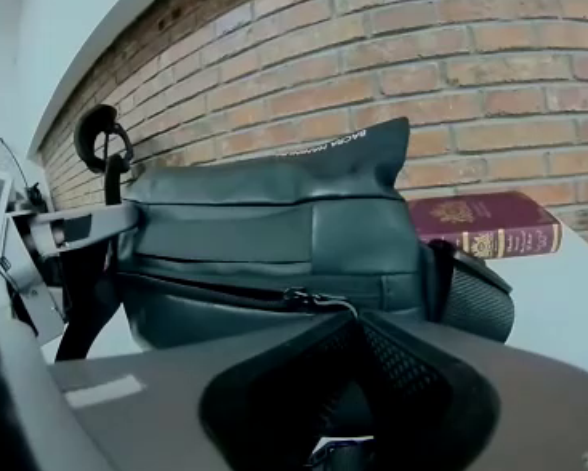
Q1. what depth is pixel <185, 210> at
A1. 19 centimeters

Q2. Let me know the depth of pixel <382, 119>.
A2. 38 centimeters

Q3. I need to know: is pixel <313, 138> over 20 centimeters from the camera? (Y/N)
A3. Y

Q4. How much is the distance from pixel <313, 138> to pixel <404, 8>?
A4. 30 centimeters

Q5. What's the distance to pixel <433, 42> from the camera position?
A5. 28 centimeters

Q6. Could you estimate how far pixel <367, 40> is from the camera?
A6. 33 centimeters

